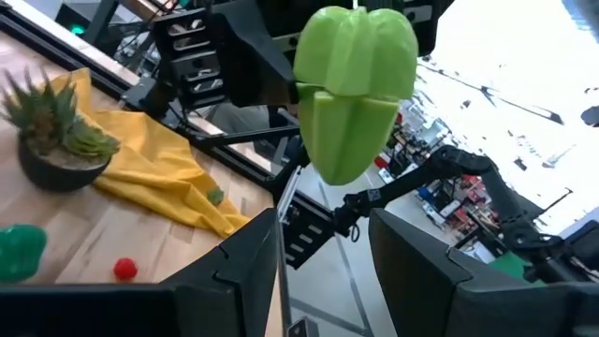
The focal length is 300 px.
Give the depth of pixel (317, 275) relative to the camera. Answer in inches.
About 92 in
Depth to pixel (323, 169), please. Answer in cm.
About 13 cm
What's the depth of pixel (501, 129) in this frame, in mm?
About 3990 mm
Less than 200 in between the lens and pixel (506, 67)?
Yes
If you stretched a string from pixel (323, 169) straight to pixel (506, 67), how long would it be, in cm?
About 474 cm
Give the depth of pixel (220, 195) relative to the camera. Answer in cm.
About 61 cm
